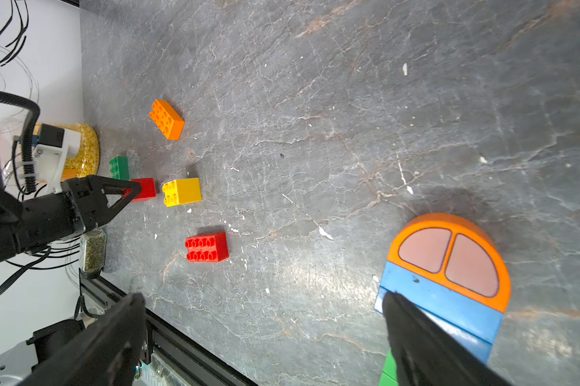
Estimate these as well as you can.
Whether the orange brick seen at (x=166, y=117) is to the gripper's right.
Nope
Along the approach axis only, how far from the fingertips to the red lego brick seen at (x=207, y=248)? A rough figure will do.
18 cm or so.
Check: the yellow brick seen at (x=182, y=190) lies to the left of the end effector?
Yep
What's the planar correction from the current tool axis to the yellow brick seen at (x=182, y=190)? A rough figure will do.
The gripper should go 12 cm left and 9 cm down.
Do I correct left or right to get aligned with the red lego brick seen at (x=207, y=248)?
From what I can see, left.
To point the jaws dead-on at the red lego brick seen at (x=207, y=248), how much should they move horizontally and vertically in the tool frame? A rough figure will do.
It's 8 cm left and 15 cm down.
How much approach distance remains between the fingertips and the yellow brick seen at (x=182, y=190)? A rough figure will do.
23 cm in the pointing direction.
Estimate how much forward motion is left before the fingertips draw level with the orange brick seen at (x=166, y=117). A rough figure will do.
Roughly 30 cm ahead of the tips.
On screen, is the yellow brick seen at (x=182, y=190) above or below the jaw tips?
In the camera image, the yellow brick seen at (x=182, y=190) is above the jaw tips.
